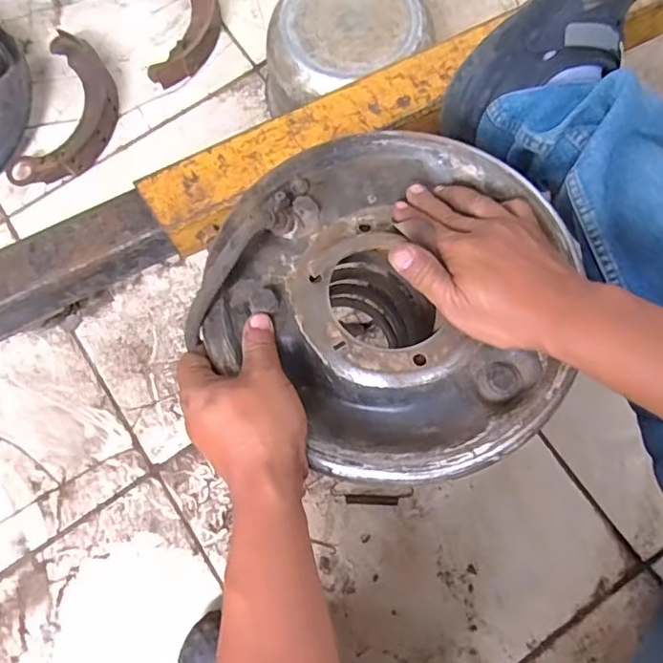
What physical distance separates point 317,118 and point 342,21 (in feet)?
0.532

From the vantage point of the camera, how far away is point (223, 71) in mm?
789

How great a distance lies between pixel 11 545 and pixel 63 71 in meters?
0.633

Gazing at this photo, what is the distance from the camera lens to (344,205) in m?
0.437

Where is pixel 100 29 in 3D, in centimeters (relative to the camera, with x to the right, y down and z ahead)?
(-33.3, -43.6, 81.1)

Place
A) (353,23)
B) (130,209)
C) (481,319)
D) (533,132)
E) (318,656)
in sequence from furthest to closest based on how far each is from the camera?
(353,23) → (130,209) → (533,132) → (481,319) → (318,656)

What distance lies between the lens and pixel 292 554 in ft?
0.982

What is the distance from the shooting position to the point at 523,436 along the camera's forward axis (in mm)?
362

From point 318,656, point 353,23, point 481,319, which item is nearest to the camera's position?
point 318,656

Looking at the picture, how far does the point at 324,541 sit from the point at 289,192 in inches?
16.04

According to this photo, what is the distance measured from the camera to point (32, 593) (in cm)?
64.6

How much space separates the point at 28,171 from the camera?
74.7 centimetres

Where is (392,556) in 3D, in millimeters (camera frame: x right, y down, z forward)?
(69, 255, 637)

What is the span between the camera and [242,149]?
1.920ft

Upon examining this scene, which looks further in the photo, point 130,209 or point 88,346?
point 88,346

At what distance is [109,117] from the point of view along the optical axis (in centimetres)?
76.0

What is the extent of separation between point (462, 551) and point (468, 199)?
418mm

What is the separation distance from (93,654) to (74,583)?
0.080 m

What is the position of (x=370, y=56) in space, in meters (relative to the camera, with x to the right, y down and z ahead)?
(0.045, -0.317, 0.650)

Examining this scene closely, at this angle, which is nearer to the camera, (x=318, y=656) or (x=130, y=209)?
(x=318, y=656)

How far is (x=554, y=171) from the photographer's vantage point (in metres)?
0.513

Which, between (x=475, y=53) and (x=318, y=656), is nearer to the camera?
(x=318, y=656)

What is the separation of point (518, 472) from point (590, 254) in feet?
0.992
